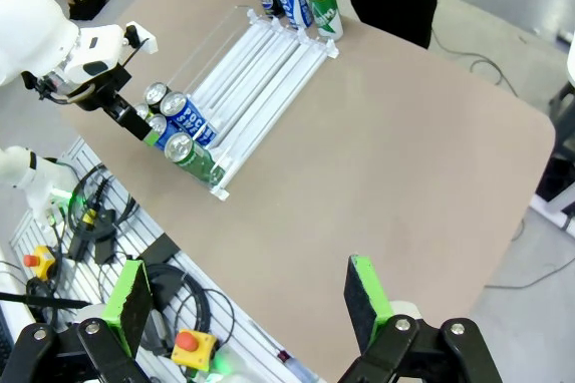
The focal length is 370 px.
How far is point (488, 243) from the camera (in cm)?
48.9
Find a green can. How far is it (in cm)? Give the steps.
Pixel: (182, 151)
Opposite edges: (187, 171), (203, 147)
Apparent size = sqrt((203 - 187)^2 + (171 - 147)^2) = 29 px
Physical size ≈ 4.7 cm
Depth = focal length * physical size / apparent size = 370 * 4.7 / 29 = 60.0 cm
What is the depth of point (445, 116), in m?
0.592
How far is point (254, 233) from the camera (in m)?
0.637
